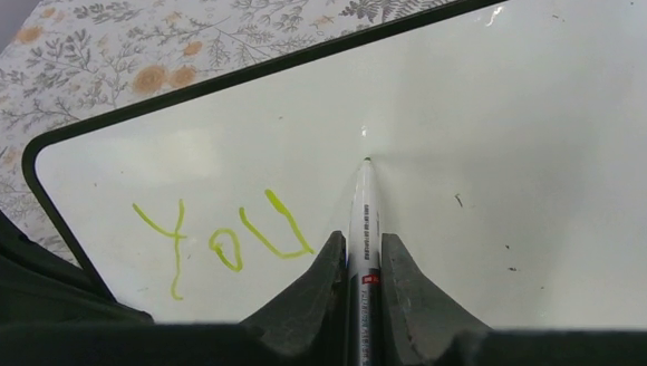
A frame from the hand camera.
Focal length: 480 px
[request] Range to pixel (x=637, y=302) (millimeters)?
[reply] 243 millimeters
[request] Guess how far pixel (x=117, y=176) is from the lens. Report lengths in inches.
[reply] 9.2 inches
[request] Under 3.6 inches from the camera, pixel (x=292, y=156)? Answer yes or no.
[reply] no
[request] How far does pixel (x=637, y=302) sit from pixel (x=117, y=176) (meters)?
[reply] 0.273 meters
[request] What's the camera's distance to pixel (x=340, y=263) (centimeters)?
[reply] 11.8 centimeters
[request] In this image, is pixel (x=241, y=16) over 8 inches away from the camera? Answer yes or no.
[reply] yes
